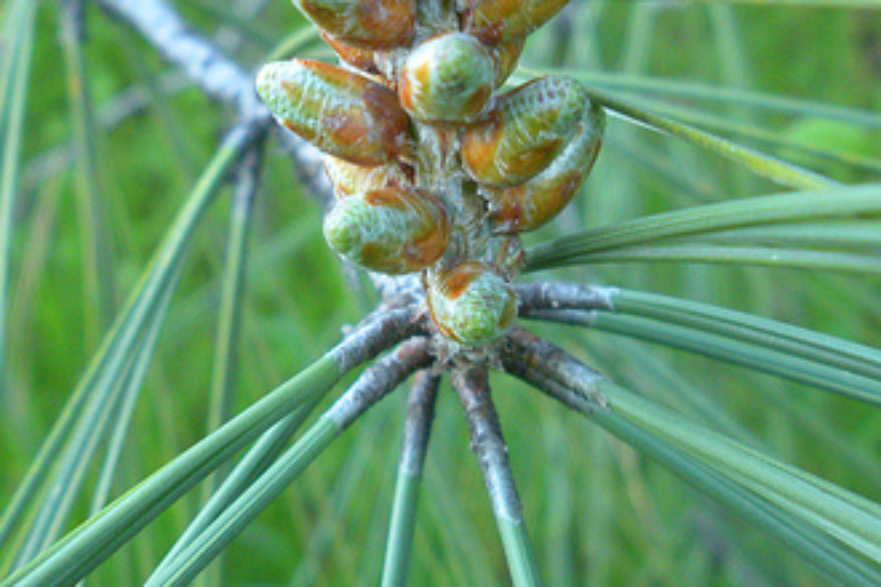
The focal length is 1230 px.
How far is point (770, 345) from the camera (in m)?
0.082
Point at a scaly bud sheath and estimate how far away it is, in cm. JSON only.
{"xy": [337, 110], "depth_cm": 8.5}
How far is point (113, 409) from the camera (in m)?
0.098
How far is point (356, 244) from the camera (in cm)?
8.1
